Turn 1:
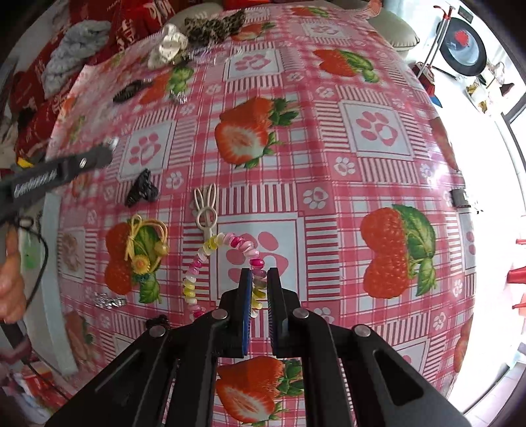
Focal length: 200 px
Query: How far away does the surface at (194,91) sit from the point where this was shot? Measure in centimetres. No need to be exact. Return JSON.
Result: {"value_cm": 20}
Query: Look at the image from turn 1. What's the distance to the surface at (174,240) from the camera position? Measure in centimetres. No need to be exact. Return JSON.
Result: {"value_cm": 17}
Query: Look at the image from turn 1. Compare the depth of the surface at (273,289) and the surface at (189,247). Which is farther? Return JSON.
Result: {"value": "surface at (189,247)"}
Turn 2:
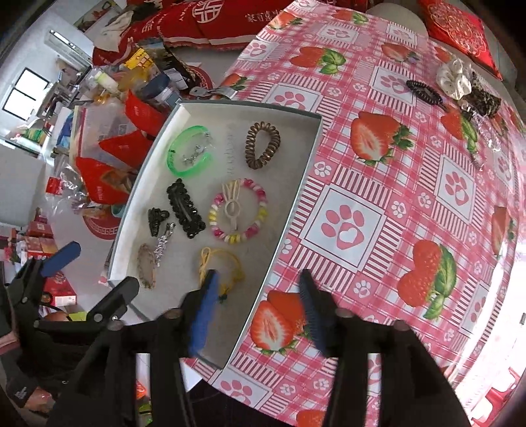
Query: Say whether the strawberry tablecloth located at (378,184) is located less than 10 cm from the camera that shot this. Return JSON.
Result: {"value": false}
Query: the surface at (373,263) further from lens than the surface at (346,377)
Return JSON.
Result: {"value": true}
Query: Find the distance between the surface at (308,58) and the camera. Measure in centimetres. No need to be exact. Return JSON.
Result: {"value_cm": 24}
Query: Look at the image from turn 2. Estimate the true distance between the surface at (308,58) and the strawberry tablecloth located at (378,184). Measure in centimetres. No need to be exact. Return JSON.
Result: {"value_cm": 24}
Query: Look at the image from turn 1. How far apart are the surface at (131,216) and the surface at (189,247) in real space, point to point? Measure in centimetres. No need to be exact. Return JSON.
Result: {"value_cm": 8}
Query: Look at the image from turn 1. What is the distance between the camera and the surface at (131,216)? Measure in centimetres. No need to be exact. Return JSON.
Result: {"value_cm": 18}
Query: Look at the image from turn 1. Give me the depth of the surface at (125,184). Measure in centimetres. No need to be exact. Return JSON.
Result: {"value_cm": 19}
